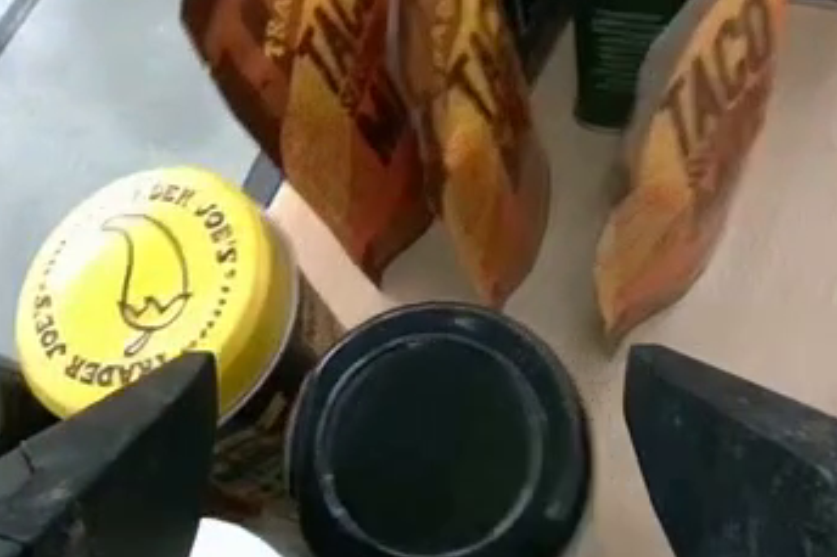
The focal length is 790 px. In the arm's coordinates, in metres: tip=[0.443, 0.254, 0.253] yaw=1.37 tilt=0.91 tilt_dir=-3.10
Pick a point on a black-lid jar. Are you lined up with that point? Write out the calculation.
Black-lid jar: pixel (436, 453)
Where the gripper would land, going straight down: (427, 396)
Error right in the image ≈ 0.001 m
Error up in the image ≈ -0.008 m
Image right, in the arm's axes = (cos(yaw), sin(yaw)) = (cos(1.37), sin(1.37)) = (0.199, 0.980)
Image up, in the arm's axes = (-sin(yaw), cos(yaw)) = (-0.980, 0.199)
Move = error right · image right + error up · image up = 0.001 · (0.199, 0.980) + (-0.008) · (-0.980, 0.199) = (0.008, -0.001) m
New position = tip + move = (0.443, 0.254) + (0.008, -0.001) = (0.451, 0.253) m
Distance to move = √(0.008² + (-0.001)²) = 0.008 m
Lined up (within 0.02 m)? 0.008 < 0.02, so yes
